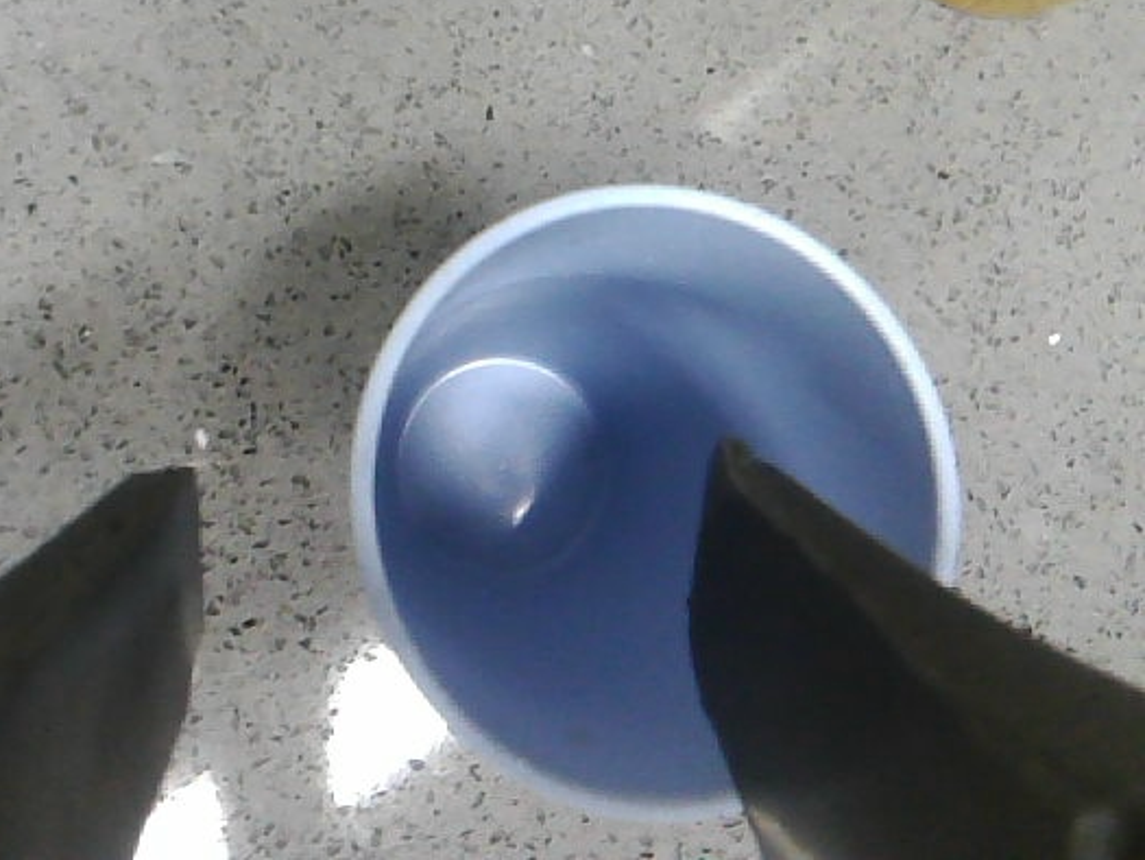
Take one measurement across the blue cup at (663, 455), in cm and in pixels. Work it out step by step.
Physical span ~ 7.7 cm
Edge pixels: (436, 704), (841, 262)
Apparent span = sqrt((841 - 436)**2 + (704 - 262)**2) = 599 px
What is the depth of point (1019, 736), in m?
0.066
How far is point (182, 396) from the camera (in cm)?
23.0
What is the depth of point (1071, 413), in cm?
26.2
